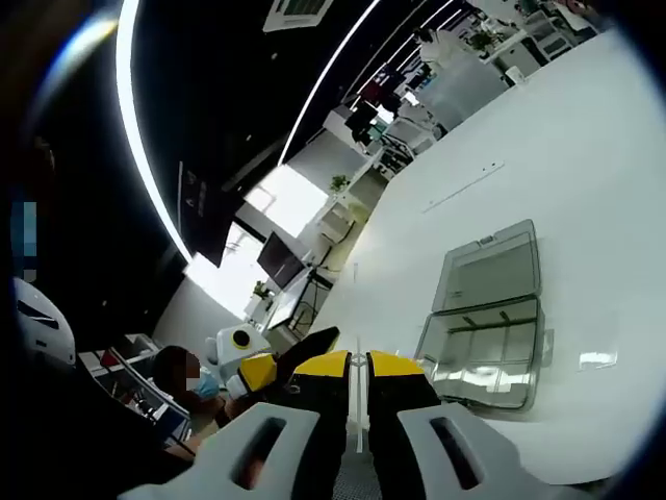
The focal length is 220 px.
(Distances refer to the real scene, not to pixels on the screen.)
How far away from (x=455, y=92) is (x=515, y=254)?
3.499ft

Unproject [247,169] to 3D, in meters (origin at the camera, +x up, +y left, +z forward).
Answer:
(1.767, 2.142, 3.936)

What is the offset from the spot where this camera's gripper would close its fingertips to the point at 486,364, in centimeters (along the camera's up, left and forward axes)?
(-7.7, -15.3, 7.9)

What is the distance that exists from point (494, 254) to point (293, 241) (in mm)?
4896

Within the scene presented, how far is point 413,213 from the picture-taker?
2.305 ft

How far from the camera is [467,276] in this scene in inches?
11.82

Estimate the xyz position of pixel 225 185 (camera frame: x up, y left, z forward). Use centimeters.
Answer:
(134.6, 245.3, 364.1)

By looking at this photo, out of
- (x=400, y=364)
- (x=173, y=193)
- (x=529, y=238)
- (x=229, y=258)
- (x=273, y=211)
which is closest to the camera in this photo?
(x=400, y=364)

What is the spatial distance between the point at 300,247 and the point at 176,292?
9.902ft

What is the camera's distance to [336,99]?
4.91 meters

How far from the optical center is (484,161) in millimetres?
483

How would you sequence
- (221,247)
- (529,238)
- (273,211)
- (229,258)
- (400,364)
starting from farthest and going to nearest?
(273,211)
(229,258)
(221,247)
(529,238)
(400,364)

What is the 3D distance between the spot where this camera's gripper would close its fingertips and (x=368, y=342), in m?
0.36

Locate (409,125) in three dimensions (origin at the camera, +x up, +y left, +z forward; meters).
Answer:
(1.341, -0.607, 1.943)

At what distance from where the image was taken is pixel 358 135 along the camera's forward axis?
398.5 centimetres

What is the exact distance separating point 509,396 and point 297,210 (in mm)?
5313

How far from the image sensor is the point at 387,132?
2224 millimetres

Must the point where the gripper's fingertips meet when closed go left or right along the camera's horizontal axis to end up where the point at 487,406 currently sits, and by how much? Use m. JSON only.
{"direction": "right", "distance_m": 0.138}

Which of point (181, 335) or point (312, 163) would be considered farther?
point (312, 163)

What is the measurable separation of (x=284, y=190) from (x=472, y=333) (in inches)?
215.56

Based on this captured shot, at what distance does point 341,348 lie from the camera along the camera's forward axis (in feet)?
1.75

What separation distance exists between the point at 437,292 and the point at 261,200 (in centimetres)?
526.2

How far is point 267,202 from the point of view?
4895 millimetres

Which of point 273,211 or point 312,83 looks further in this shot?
point 273,211

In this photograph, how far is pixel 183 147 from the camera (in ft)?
6.63

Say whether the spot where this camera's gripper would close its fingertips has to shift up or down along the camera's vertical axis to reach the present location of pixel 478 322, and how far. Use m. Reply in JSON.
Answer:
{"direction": "down", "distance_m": 0.034}
